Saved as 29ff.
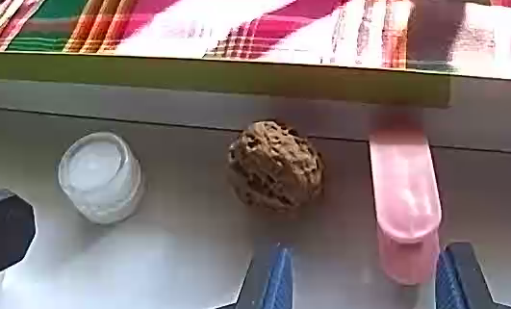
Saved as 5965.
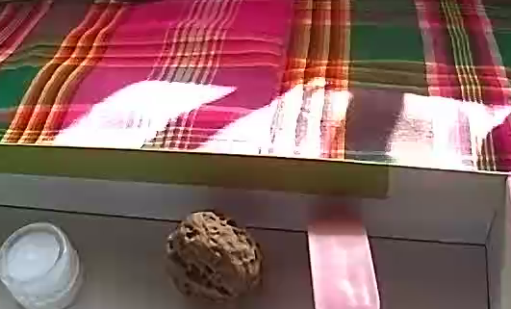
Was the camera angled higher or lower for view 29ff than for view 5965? Lower.
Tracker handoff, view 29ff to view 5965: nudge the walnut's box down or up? Down.
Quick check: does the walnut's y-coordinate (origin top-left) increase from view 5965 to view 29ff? No.
